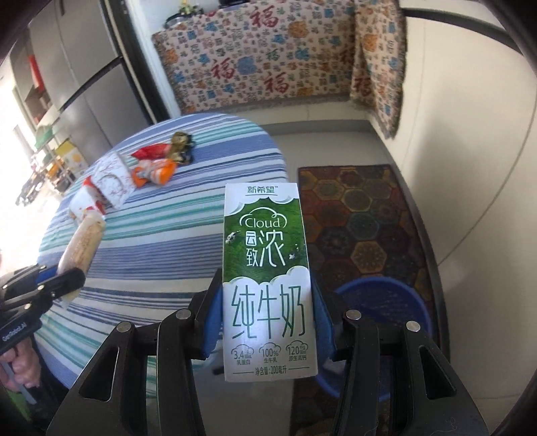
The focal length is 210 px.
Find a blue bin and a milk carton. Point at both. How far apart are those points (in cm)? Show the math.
Blue bin: pixel (403, 302), depth ≈ 35.4 cm
Milk carton: pixel (269, 285), depth ≈ 10.7 cm
Offset across the image ≈ 32.8 cm
Depth offset = 35.4 − 10.7 = 24.7 cm
Total distance = √(offset across the image² + depth offset²) = √(32.8² + 24.7²) = 41.1 cm
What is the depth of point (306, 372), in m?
0.089
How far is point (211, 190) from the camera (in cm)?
27.9
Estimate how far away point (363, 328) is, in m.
0.070
